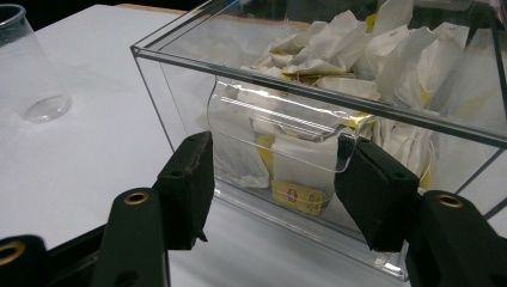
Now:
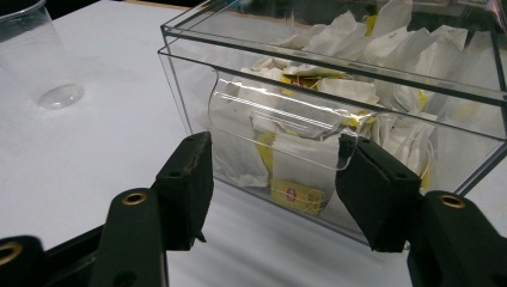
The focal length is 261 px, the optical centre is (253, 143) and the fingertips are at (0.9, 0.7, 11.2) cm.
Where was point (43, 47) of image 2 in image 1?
[26, 59]
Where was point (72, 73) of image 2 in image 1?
[59, 84]
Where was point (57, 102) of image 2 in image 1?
[44, 115]
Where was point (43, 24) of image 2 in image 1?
[25, 36]
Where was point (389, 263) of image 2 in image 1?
out of view
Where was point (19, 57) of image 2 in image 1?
[2, 71]
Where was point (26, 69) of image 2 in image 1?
[9, 83]
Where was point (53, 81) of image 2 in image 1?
[38, 94]
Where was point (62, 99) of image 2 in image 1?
[49, 112]
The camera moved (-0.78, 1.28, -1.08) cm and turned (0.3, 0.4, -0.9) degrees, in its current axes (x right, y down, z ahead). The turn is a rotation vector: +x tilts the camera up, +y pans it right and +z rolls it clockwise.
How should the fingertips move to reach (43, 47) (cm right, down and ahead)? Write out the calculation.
Same point in image 1: (26, 59)
Lens distortion: small
Without the rotation = (26, 59) rotated by (-0.3, -0.4, 0.9) degrees = (25, 56)
Disparity in x = 25 - 43 = -18 px
Pixels from centre = 25 - 253 = -228 px
Depth = (focal length * move right - pixels from centre * move ahead) / disparity = (261 * (-0.78) - (-228) * (-1.08)) / (-18) = (-203.58 - 246.24) / (-18) = -449.82 / (-18) = 25.0 cm
Right of the camera ≈ -20.3 cm
Down from the camera ≈ -9.3 cm
From the fingertips = (right, down, depth) - fingertips = (-20.3, -9.3, 25.0) - (0.9, 0.7, 11.2) = (-21.2, -10.0, 13.8) cm
Would closing now pinch that exact spot? no
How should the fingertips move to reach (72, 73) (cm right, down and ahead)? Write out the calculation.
Same point in image 1: (59, 84)
Lens distortion: small
Without the rotation = (59, 84) rotated by (-0.3, -0.4, 0.9) degrees = (57, 82)
Disparity in x = 57 - 72 = -15 px
Pixels from centre = 57 - 253 = -196 px
Depth = (focal length * move right - pixels from centre * move ahead) / disparity = (261 * (-0.78) - (-196) * (-1.08)) / (-15) = (-203.58 - 211.68) / (-15) = -415.26 / (-15) = 27.7 cm
Right of the camera ≈ -19.4 cm
Down from the camera ≈ -7.5 cm
From the fingertips = (right, down, depth) - fingertips = (-19.4, -7.5, 27.7) - (0.9, 0.7, 11.2) = (-20.3, -8.2, 16.5) cm
Would closing now pinch that exact spot? no
